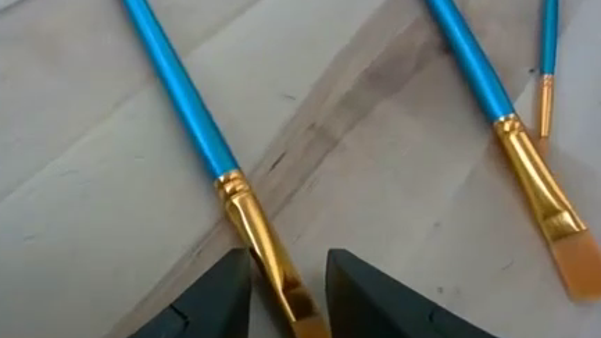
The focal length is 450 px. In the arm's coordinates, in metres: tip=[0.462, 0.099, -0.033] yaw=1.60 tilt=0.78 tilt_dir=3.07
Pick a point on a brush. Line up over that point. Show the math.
Brush: at (586, 271)
Where the gripper would land: (290, 266)
Error right in the image ≈ 0.062 m
Error up in the image ≈ -0.005 m
Image right, in the arm's axes = (cos(yaw), sin(yaw)) = (cos(1.60), sin(1.60)) = (-0.029, 1.000)
Image up, in the arm's axes = (-sin(yaw), cos(yaw)) = (-1.000, -0.029)
Move = error right * image right + error up * image up = 0.062 * (-0.029, 1.000) + (-0.005) * (-1.000, -0.029) = (0.003, 0.062) m
Target = tip + move = (0.462, 0.099) + (0.003, 0.062) = (0.465, 0.161) m
Length of the move = sqrt(0.003^2 + 0.062^2) = 0.062 m
Lined up already (within 0.02 m)? 0.062 >= 0.02, so no
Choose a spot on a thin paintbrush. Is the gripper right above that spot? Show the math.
Thin paintbrush: at (543, 84)
Where the gripper would land: (290, 266)
Error right in the image ≈ 0.065 m
Error up in the image ≈ 0.045 m
Image right, in the arm's axes = (cos(yaw), sin(yaw)) = (cos(1.60), sin(1.60)) = (-0.029, 1.000)
Image up, in the arm's axes = (-sin(yaw), cos(yaw)) = (-1.000, -0.029)
Move = error right * image right + error up * image up = 0.065 * (-0.029, 1.000) + 0.045 * (-1.000, -0.029) = (-0.047, 0.064) m
Target = tip + move = (0.462, 0.099) + (-0.047, 0.064) = (0.415, 0.163) m
Length of the move = sqrt((-0.047)^2 + 0.064^2) = 0.079 m
Lined up (within 0.02 m)? 0.079 >= 0.02, so no
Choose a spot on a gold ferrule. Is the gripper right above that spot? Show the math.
Gold ferrule: at (558, 219)
Where the gripper would land: (290, 266)
Error right in the image ≈ 0.058 m
Error up in the image ≈ 0.007 m
Image right, in the arm's axes = (cos(yaw), sin(yaw)) = (cos(1.60), sin(1.60)) = (-0.029, 1.000)
Image up, in the arm's axes = (-sin(yaw), cos(yaw)) = (-1.000, -0.029)
Move = error right * image right + error up * image up = 0.058 * (-0.029, 1.000) + 0.007 * (-1.000, -0.029) = (-0.009, 0.058) m
Target = tip + move = (0.462, 0.099) + (-0.009, 0.058) = (0.453, 0.157) m
Length of the move = sqrt((-0.009)^2 + 0.058^2) = 0.059 m
Lined up (within 0.02 m)? 0.059 >= 0.02, so no
